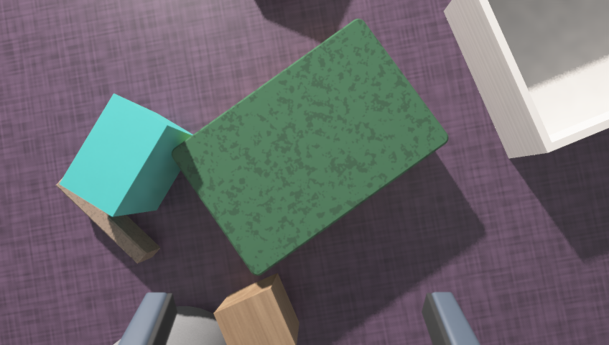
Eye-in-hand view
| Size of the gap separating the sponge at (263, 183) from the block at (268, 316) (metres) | 0.007 |
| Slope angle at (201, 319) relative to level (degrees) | 90 |
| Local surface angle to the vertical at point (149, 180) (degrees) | 0 |
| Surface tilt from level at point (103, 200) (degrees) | 0 |
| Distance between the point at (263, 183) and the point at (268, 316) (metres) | 0.062 |
